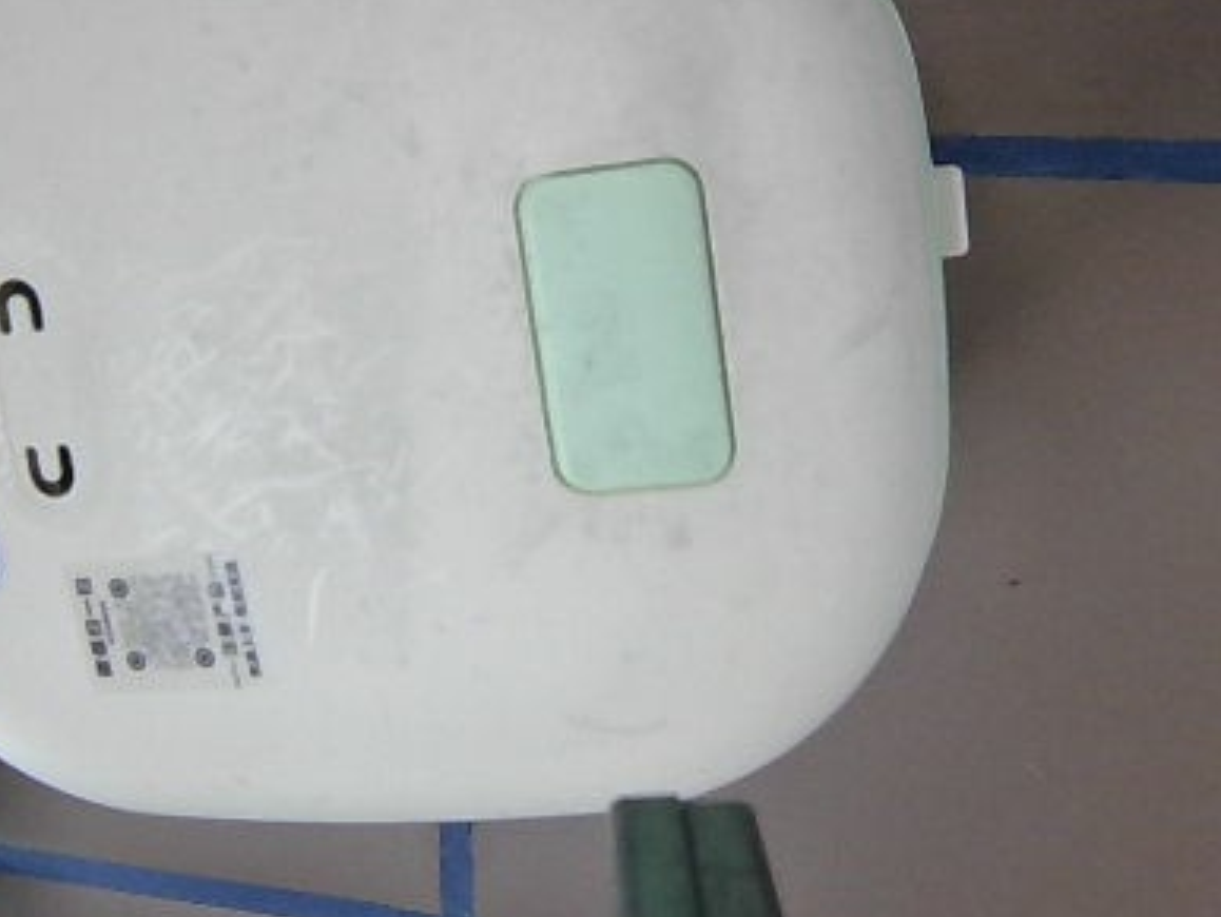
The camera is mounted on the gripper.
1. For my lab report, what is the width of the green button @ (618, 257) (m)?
approximately 0.025 metres
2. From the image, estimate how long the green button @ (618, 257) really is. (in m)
approximately 0.045 metres
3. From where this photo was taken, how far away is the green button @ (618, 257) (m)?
approximately 0.199 metres
